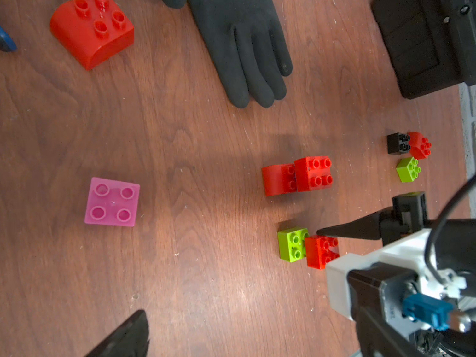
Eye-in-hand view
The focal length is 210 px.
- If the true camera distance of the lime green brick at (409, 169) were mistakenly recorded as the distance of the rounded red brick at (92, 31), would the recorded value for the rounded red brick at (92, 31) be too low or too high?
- Too high
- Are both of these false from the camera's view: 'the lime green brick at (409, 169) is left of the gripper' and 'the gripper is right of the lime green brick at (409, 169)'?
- Yes
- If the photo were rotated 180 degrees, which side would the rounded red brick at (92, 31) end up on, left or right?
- Right
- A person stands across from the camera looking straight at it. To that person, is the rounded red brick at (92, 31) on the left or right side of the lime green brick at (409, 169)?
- Right
